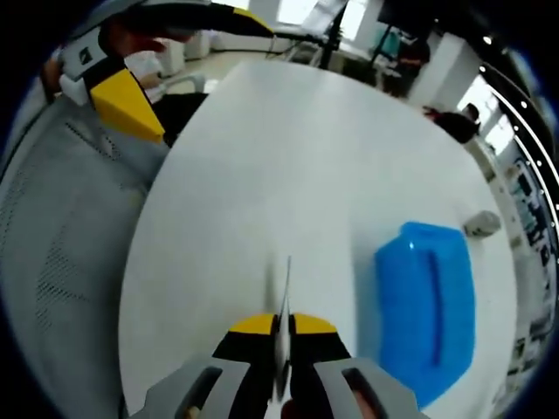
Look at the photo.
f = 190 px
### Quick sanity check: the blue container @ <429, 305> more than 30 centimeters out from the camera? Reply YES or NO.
NO

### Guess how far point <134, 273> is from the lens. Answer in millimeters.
Its depth is about 120 millimeters.

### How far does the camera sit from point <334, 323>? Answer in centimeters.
About 13.2 centimeters.

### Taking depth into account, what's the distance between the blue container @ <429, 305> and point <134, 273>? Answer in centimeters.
Somewhere around 30.5 centimeters.

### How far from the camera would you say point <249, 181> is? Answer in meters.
0.179 meters.

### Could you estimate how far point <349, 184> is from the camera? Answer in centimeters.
The camera is 20.1 centimeters from point <349, 184>.

